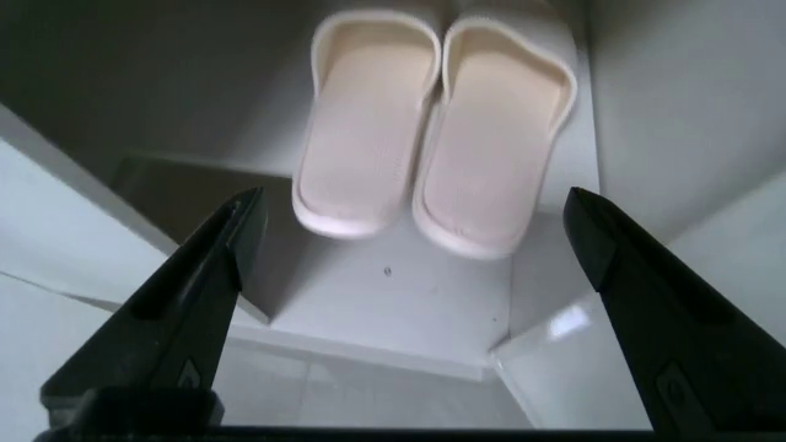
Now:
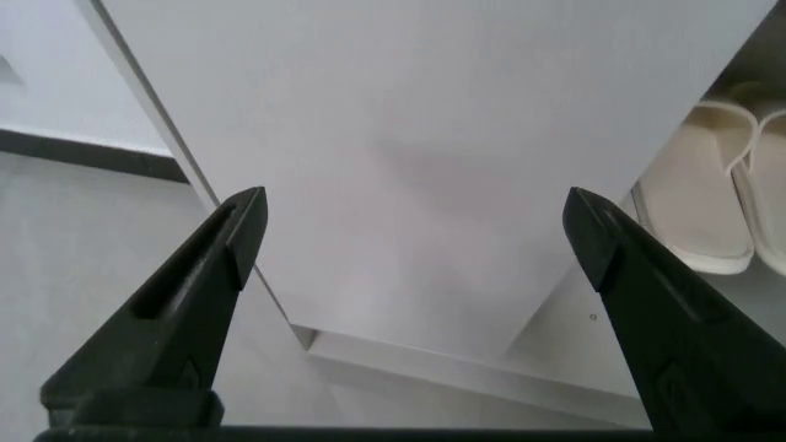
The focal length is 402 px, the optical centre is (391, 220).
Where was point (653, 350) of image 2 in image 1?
on the gripper
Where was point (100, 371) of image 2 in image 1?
on the gripper
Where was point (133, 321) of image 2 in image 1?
on the gripper
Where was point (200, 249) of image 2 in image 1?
on the gripper
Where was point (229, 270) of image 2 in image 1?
on the gripper
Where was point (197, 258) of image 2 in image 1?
on the gripper
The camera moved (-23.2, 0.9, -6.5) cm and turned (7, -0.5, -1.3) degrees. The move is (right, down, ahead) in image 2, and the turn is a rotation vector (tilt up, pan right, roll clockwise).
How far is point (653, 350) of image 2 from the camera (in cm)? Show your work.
Match in image 1: it moves with the camera, so can't triangulate
Estimated depth ≈ 8.9 cm
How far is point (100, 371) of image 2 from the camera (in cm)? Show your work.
Match in image 1: it moves with the camera, so can't triangulate
Estimated depth ≈ 7.0 cm
